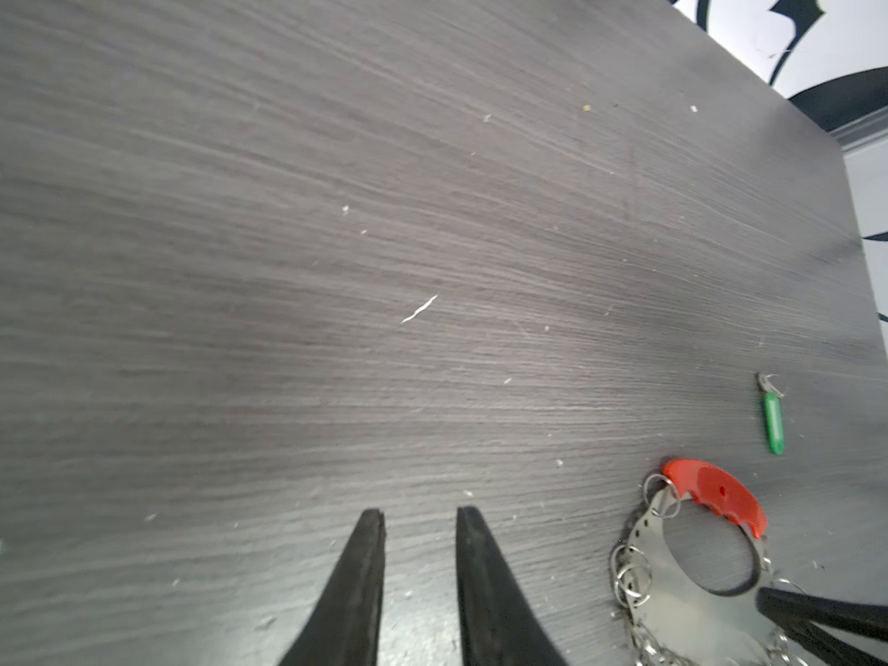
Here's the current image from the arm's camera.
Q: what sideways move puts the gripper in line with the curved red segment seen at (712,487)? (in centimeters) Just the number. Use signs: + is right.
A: 20.6
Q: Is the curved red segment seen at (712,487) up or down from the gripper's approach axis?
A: down
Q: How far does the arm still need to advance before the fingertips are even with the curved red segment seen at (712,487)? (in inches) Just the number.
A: 4.7
